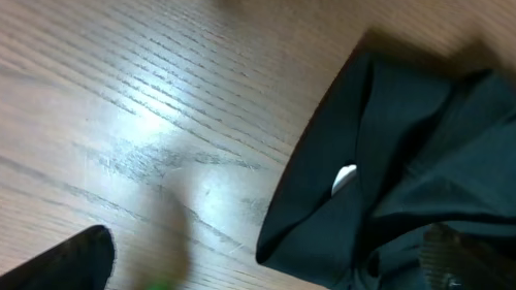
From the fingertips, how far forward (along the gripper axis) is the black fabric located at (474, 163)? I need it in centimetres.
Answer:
Approx. 12.2 centimetres
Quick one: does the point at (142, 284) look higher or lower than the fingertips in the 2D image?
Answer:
Lower
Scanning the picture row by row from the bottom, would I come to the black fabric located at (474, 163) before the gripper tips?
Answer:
No
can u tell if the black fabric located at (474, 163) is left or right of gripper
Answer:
Right
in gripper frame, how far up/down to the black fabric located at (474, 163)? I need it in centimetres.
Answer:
5.3 centimetres down
